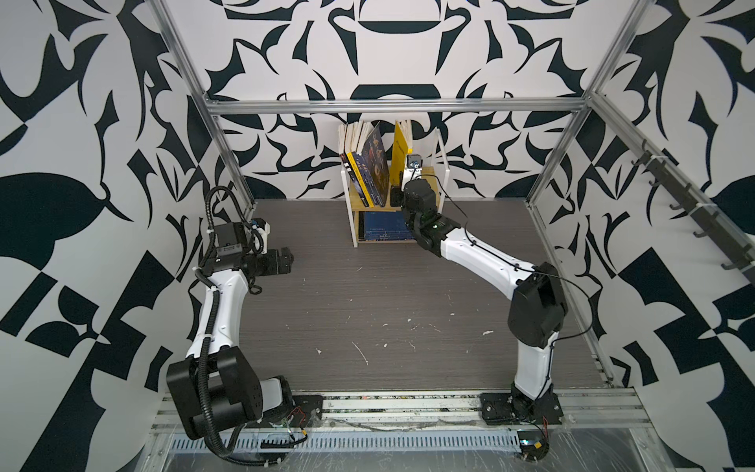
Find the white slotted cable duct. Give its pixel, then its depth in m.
(304, 441), 0.712 m
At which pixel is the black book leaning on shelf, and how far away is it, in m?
(351, 172), 0.825 m
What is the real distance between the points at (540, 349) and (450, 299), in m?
0.434
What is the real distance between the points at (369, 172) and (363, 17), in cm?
40.2
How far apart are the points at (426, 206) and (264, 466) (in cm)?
69.2
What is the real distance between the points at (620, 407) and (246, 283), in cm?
97.6
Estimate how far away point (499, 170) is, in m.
1.200
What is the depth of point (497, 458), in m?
0.695
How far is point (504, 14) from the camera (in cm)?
78.6
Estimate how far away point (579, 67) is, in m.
0.892
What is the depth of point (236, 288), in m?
0.537
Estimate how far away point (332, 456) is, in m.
0.695
